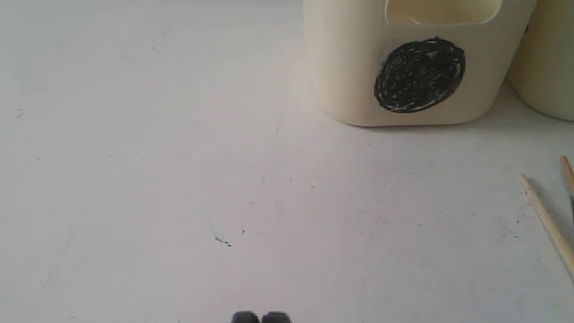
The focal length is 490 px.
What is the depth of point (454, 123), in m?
0.418
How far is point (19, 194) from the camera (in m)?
0.356
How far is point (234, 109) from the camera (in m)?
0.447
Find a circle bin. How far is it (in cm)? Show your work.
Position in the image: (416, 60)
Endpoints: (309, 63), (509, 63)
Size in pixels = 509 − 309 = 200 px
Physical size ≈ 15.7 cm
Depth = focal length × physical size / size in pixels = 490 × 15.7 / 200 = 38.5 cm
